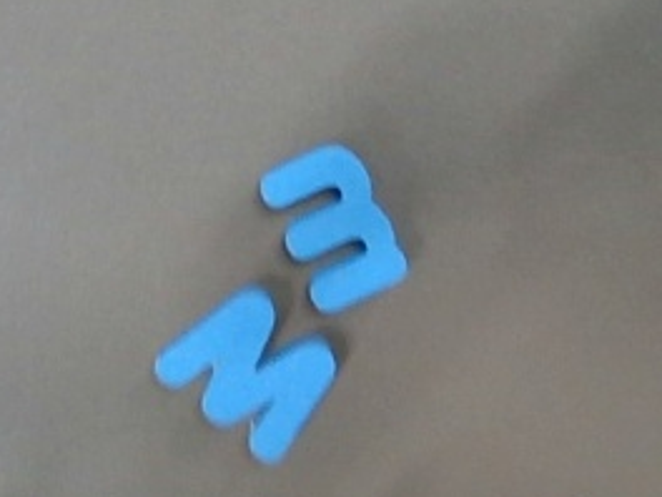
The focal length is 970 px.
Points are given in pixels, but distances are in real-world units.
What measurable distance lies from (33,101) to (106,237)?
0.04 metres

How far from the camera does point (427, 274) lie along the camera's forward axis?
239 millimetres

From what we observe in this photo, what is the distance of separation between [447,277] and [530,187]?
0.098 ft

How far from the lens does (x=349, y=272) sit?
0.23 m

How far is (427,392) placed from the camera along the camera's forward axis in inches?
9.72

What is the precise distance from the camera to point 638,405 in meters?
0.25

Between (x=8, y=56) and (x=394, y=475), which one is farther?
(x=394, y=475)

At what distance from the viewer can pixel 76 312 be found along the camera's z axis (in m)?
0.23

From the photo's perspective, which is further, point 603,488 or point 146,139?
point 603,488

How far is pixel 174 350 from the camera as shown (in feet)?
0.76

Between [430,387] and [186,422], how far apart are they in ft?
0.20

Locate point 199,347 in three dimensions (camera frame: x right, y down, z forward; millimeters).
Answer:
(-31, 23, 231)

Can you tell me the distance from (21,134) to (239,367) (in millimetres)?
75

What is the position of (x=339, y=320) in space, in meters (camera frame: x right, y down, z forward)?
(0.002, 0.017, 0.239)

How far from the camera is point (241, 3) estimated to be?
0.719 ft

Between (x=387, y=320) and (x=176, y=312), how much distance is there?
0.05m

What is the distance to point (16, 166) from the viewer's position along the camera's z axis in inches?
8.82

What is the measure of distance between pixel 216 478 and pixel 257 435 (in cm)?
1.9

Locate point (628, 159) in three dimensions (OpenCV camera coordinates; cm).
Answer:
(7.2, -2.2, 23.6)

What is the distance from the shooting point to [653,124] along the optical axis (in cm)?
23.4

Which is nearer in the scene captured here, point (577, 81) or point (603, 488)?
point (577, 81)
